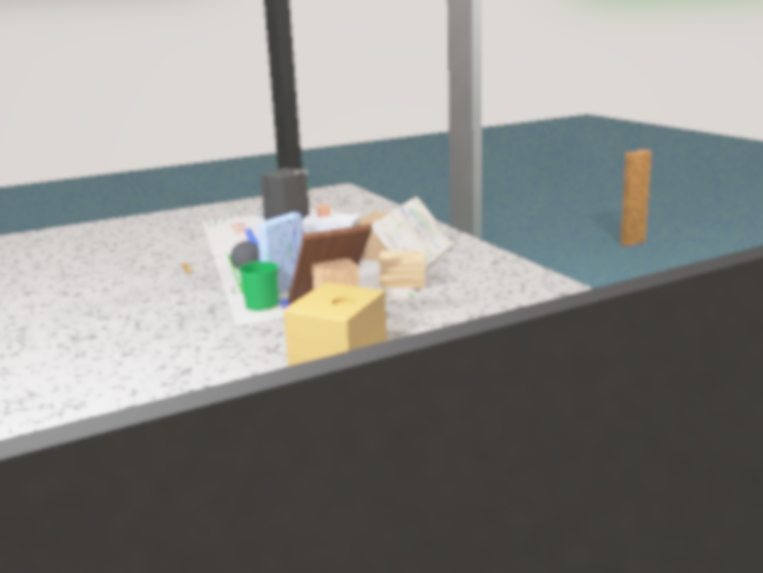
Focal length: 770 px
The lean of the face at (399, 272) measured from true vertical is 0°.
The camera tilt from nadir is 70°.
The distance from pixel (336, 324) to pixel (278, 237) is 0.26 meters.
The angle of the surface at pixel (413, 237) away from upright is 40°.
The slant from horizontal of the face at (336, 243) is 49°.
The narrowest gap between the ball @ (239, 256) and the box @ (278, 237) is 0.06 meters.
